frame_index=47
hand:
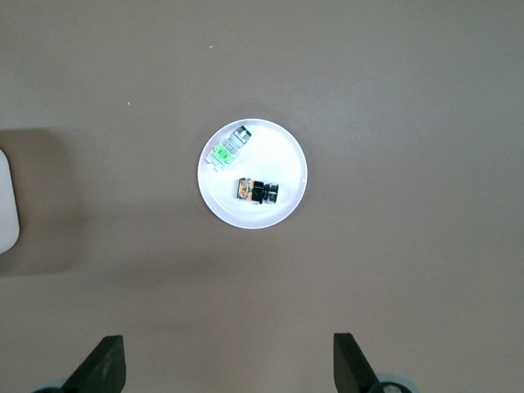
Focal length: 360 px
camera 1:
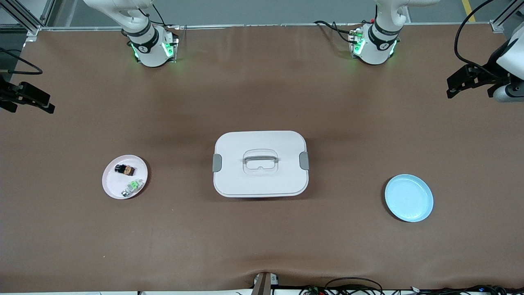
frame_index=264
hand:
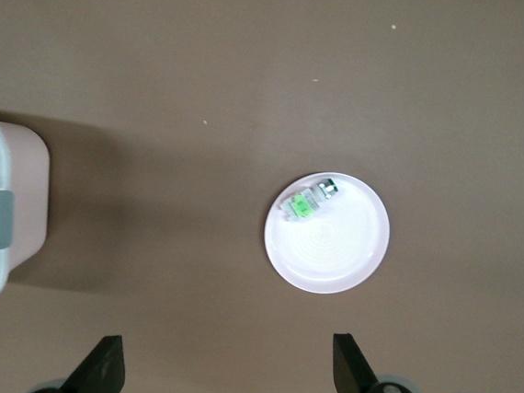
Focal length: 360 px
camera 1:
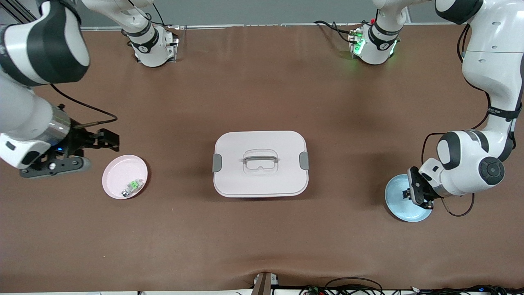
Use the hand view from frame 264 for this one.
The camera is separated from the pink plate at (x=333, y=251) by 54.7 cm.
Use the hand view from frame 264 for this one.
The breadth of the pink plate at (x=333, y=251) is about 18.6 cm.
